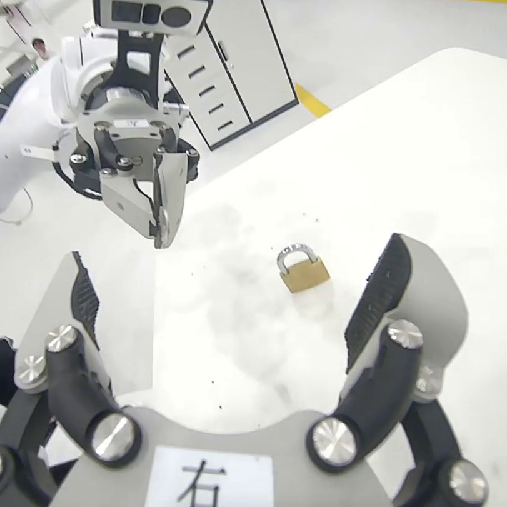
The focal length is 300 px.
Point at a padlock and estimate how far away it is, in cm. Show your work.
Pixel: (302, 272)
Edges: (280, 276), (319, 257)
Apparent size = √((319 - 280)² + (276 - 257)²) = 43 px
True size ≈ 4.3 cm
Distance = focal length · true size / apparent size = 300 · 4.3 / 43 = 30.0 cm
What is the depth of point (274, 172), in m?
0.49
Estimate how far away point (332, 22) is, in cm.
323.2
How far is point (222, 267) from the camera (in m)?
0.41
